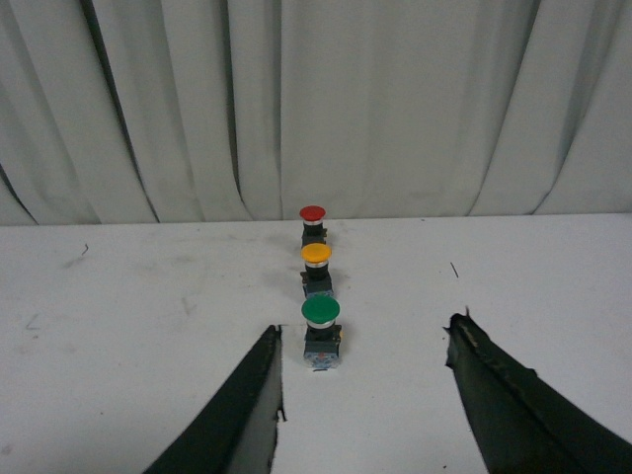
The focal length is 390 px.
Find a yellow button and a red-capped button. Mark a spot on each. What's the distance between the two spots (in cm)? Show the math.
Yellow button: at (314, 252), depth ≈ 48.3 cm
Red-capped button: at (312, 212), depth ≈ 58.1 cm
Gap across the image ≈ 5.6 cm
Depth gap = 58.1 − 48.3 = 9.8 cm
Total distance = √(gap across the image² + depth gap²) = √(5.6² + 9.8²) = 11.3 cm
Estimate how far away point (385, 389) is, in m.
0.398
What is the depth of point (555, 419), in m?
0.065
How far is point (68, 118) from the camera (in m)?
0.600
